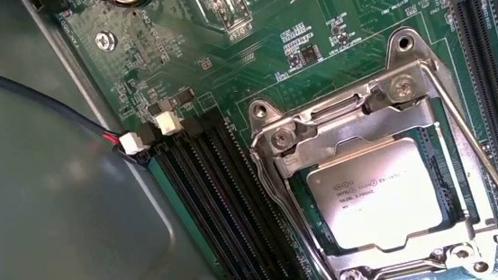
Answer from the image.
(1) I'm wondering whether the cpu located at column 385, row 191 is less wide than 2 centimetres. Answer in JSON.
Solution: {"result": false}
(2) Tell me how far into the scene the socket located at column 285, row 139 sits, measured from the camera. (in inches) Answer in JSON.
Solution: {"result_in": 5.4}
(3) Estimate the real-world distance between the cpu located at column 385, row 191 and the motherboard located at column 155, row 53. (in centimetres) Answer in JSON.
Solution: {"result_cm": 10.6}
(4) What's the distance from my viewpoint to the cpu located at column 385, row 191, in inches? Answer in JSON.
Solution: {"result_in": 5.3}
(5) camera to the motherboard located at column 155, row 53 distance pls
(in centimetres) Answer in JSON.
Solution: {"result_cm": 14.3}
